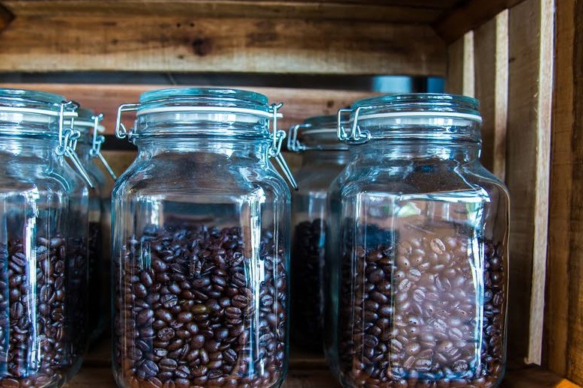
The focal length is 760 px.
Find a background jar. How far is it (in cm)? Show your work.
Pixel: (312, 221)
Edge pixels: (305, 347), (318, 117)
Span in the image = sqrt((318 - 305)^2 + (347 - 117)^2) = 230 px
True span ≈ 19.3 cm
Depth = focal length * true span / span in the image = 760 * 19.3 / 230 = 63.8 cm
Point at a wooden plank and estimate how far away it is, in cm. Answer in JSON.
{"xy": [219, 46], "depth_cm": 68.6}
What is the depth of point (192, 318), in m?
0.511
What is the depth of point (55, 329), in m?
0.541
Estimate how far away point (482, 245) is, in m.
0.528
